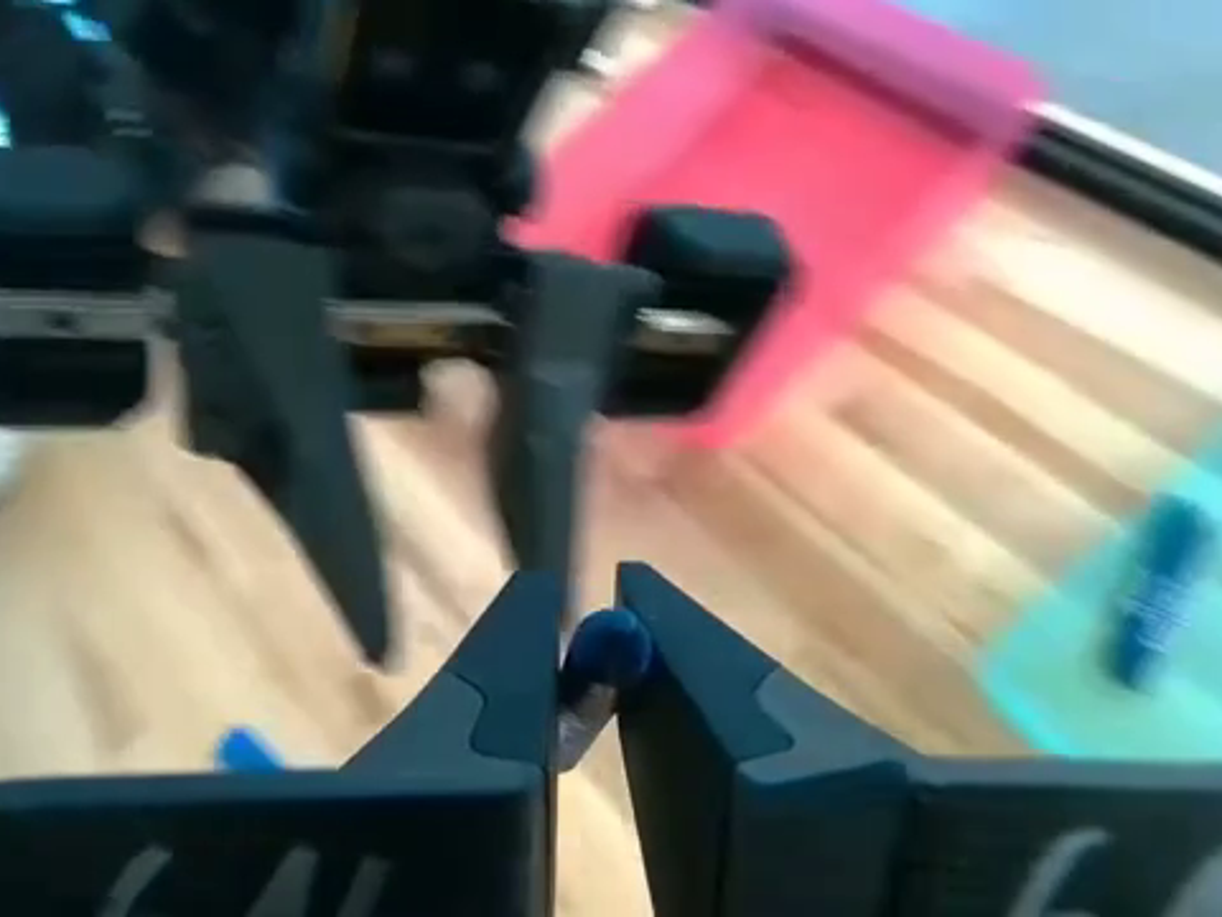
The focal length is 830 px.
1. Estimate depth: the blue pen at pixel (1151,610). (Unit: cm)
That's 36.6 cm.
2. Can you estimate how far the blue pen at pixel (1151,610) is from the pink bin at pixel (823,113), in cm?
Estimated: 33.6 cm.
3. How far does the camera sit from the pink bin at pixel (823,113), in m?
The depth is 0.517 m.
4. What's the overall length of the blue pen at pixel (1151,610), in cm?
My estimate is 9.1 cm.
